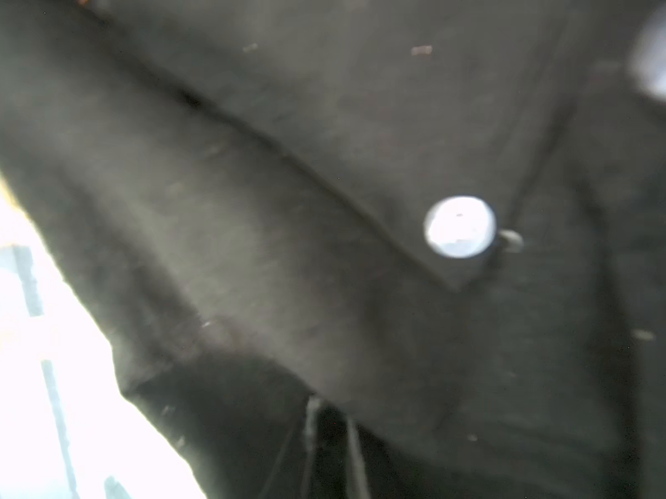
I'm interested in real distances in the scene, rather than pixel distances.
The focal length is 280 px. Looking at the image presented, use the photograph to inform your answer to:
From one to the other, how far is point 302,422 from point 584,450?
7.1 centimetres

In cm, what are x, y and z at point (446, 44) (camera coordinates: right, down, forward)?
(2.8, -4.7, 7.0)

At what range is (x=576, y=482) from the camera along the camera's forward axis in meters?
0.071

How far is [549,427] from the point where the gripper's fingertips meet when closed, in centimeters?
6.1

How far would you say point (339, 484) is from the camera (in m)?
0.063

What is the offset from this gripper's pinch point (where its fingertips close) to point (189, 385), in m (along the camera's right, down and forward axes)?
(-0.053, -0.004, 0.008)

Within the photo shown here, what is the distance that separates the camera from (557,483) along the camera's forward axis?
72 millimetres

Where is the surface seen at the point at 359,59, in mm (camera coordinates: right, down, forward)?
(7, -47, 75)

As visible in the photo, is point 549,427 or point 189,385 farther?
point 189,385

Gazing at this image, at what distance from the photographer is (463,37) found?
0.224 ft

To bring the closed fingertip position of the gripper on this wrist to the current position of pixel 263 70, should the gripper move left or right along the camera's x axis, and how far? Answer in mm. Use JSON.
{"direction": "left", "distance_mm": 19}

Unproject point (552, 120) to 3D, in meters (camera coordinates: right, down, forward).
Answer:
(0.052, -0.028, 0.067)

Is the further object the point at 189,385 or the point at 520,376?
the point at 189,385

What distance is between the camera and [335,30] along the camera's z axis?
0.249 feet

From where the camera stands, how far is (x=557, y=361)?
2.79 inches

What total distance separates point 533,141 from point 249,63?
0.079 metres

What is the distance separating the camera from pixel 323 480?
62 millimetres

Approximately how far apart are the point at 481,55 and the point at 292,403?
0.108 meters

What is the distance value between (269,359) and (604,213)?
0.097 metres

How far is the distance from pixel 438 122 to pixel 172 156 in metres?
0.070

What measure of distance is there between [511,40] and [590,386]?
79 mm

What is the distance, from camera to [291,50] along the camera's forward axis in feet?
0.262

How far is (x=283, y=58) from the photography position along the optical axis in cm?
8.1

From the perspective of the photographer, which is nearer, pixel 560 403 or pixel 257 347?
pixel 560 403
